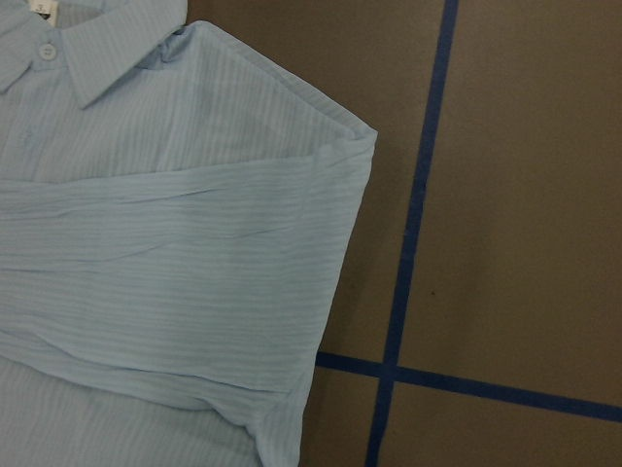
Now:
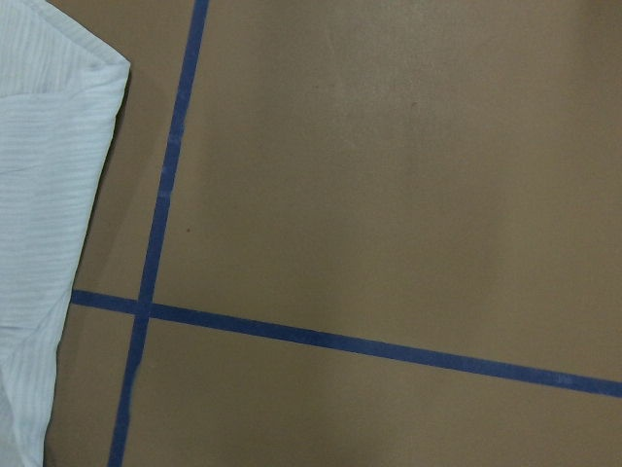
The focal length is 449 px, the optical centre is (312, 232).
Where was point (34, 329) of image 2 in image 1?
[286, 392]
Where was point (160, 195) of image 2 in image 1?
[404, 258]
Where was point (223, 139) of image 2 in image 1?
[464, 205]
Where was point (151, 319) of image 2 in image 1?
[396, 383]
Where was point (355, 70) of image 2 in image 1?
[592, 141]
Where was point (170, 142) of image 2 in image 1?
[412, 207]
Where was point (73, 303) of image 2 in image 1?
[317, 365]
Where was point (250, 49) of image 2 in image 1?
[488, 119]
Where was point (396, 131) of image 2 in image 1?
out of view
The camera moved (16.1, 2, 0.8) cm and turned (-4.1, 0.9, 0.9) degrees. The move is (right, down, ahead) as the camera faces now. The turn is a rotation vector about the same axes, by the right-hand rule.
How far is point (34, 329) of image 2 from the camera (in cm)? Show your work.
Match in image 1: (286, 392)
Lens distortion: small
With the camera's turn undone = (286, 392) rotated by (4.1, -0.9, -0.9) degrees = (282, 357)
Disparity in x = 282 - 34 = 248 px
Pixels from centre = 282 - 312 = -30 px
Depth = (focal length × move right - pixels from centre × move ahead) / disparity = (449 × 16.1 - (-30) × 0.8) / 248 = (7228.9 - (-24)) / 248 = 7252.9 / 248 = 29.2 cm
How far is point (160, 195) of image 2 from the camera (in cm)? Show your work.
Match in image 1: (404, 258)
Lens distortion: small
With the camera's turn undone = (404, 258) rotated by (4.1, -0.9, -0.9) degrees = (397, 224)
Disparity in x = 397 - 160 = 237 px
Pixels from centre = 397 - 312 = 85 px
Depth = (focal length × move right - pixels from centre × move ahead) / disparity = (449 × 16.1 - 85 × 0.8) / 237 = (7228.9 - 68) / 237 = 7160.9 / 237 = 30.2 cm
